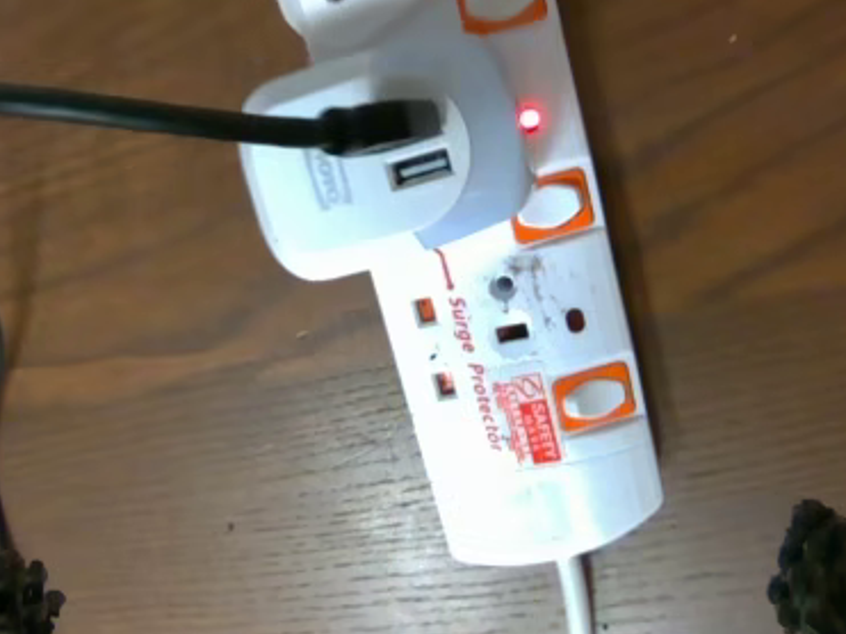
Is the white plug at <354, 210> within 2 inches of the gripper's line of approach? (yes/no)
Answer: Yes.
